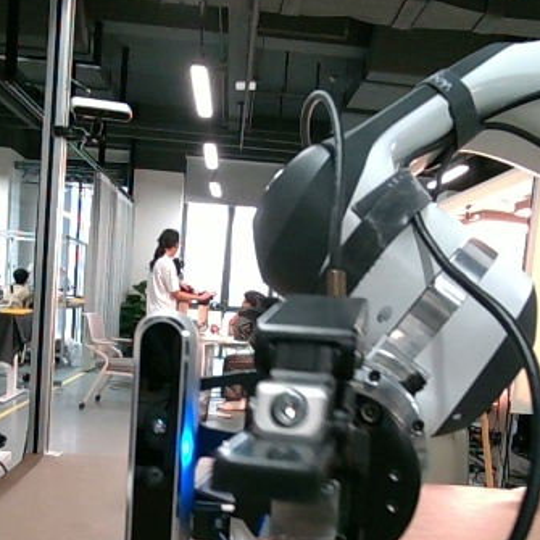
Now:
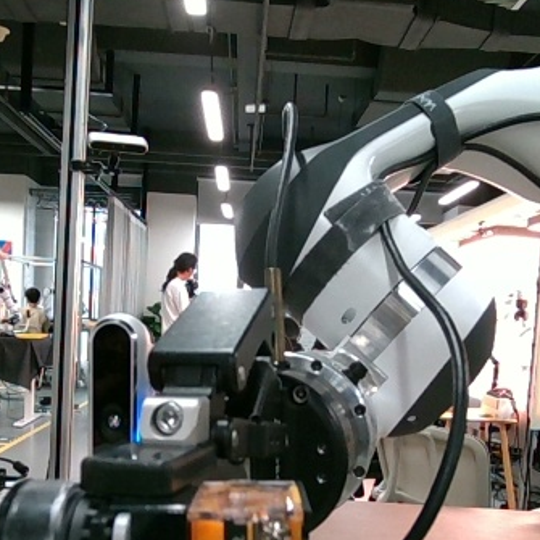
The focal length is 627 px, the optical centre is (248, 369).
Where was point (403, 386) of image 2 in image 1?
moved
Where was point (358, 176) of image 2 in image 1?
moved
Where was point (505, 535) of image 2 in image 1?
[480, 512]
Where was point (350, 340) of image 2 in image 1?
moved
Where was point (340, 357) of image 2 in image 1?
moved
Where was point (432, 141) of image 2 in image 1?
moved
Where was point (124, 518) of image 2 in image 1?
moved
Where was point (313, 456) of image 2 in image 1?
moved
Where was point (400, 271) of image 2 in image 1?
moved
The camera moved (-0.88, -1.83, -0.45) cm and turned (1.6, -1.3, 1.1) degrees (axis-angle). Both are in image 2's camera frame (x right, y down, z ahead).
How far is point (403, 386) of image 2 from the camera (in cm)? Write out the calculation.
Match in image 1: it moved, so can't triangulate
Estimated depth ≈ 35.1 cm
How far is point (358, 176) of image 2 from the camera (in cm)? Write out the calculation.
Match in image 1: it moved, so can't triangulate
Estimated depth ≈ 39.5 cm
